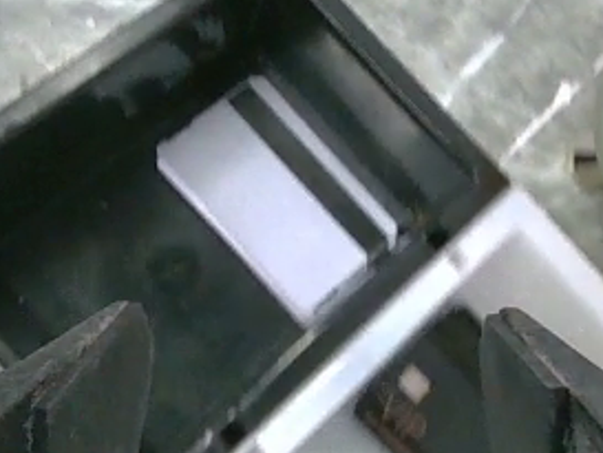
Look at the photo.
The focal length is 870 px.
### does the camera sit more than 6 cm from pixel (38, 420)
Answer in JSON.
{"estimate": true}

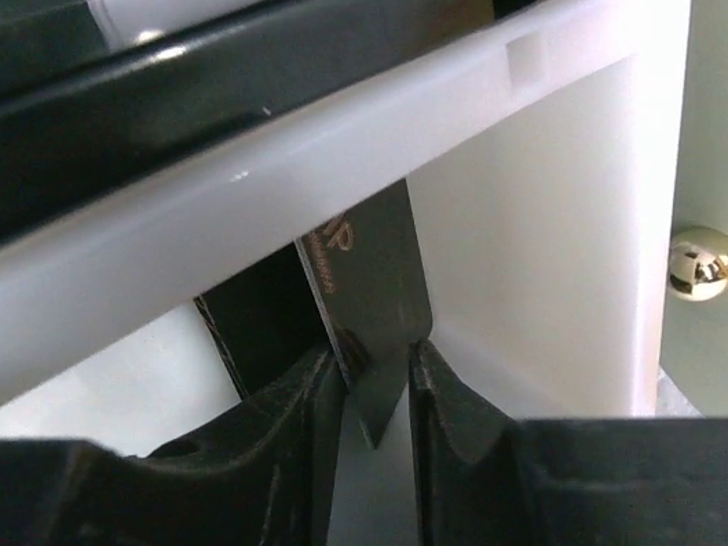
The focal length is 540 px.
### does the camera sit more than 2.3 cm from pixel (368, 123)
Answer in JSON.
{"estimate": true}

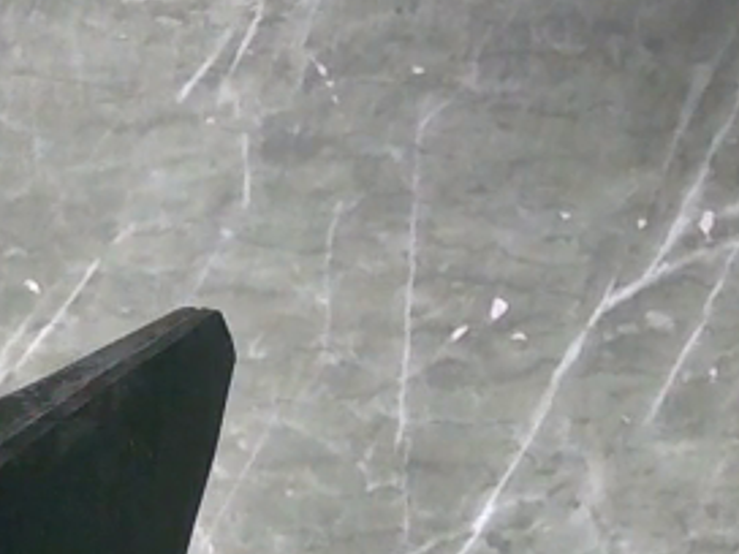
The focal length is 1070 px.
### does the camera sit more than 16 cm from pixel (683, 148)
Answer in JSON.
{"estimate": true}

